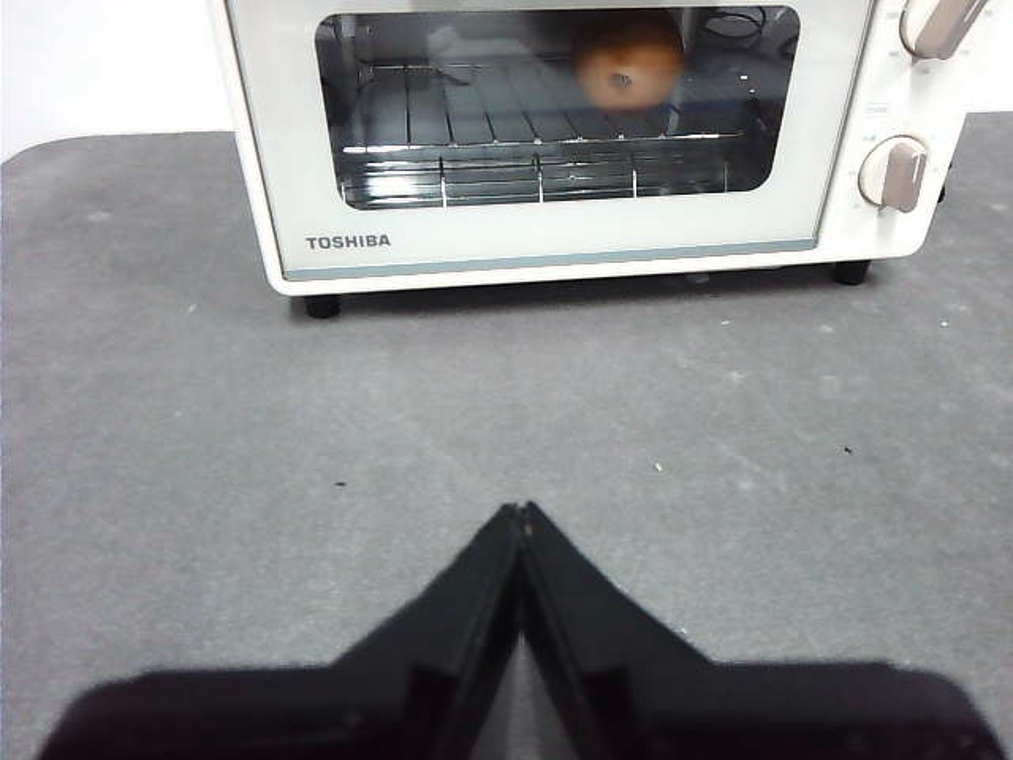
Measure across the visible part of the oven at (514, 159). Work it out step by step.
True size ≈ 35.7 cm
Opposite edges: (241, 159), (952, 159)
Apparent size = 952 − 241 = 711 px
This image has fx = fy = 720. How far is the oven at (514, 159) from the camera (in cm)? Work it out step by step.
Distance from the camera = focal length × true size ÷ apparent size = 720 × 35.7 ÷ 711 = 36.2 cm
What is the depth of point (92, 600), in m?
0.25
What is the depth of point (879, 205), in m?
0.39
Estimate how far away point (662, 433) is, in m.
0.32
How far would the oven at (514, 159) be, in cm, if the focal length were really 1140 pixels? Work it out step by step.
Distance from the camera = focal length × true size ÷ apparent size = 1140 × 35.7 ÷ 711 = 57.2 cm
